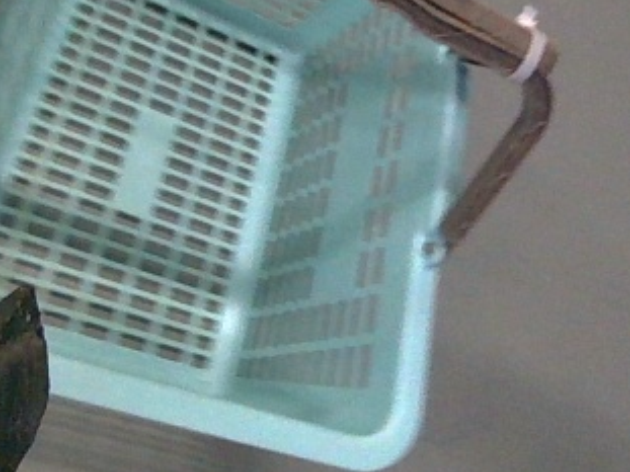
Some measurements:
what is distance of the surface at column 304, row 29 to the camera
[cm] 64.9 centimetres
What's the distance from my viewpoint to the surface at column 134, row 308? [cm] 56.8 centimetres
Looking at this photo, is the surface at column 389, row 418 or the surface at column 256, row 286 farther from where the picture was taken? the surface at column 256, row 286
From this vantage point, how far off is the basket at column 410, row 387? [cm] 44.7 centimetres
